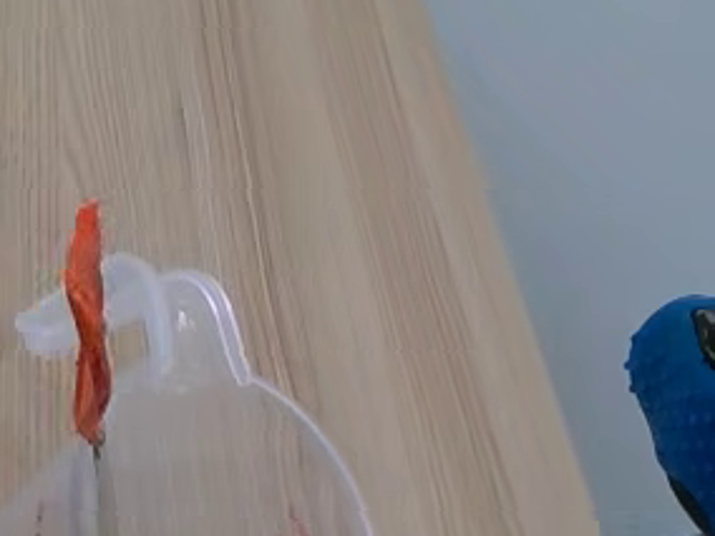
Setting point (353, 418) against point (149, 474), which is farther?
point (353, 418)

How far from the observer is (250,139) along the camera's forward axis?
492 mm

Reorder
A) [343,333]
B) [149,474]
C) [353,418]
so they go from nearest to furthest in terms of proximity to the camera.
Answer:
[149,474]
[353,418]
[343,333]

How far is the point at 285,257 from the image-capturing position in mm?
460

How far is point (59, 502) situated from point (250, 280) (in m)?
0.221

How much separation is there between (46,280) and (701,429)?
0.284 metres

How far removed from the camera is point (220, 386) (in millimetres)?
260

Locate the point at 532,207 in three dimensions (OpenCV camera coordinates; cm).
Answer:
(18.8, -6.5, 107.7)

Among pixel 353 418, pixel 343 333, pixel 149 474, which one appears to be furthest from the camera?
pixel 343 333

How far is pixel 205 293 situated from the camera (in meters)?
0.272

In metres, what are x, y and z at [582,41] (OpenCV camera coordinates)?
(0.223, -0.224, 0.991)

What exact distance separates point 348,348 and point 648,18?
63.6 centimetres

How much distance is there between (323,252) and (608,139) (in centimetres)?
61.1

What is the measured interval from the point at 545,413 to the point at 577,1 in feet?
1.800

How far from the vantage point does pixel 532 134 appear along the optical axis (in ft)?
3.437

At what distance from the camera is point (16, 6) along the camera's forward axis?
1.358 feet

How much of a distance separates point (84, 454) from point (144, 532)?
0.248ft

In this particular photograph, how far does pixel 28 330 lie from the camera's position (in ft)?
1.041

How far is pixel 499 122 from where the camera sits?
1.057 m

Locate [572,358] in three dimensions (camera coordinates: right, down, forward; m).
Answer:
(0.242, 0.103, 1.120)

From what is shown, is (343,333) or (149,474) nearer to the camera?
(149,474)

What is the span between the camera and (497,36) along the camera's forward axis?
1.023m
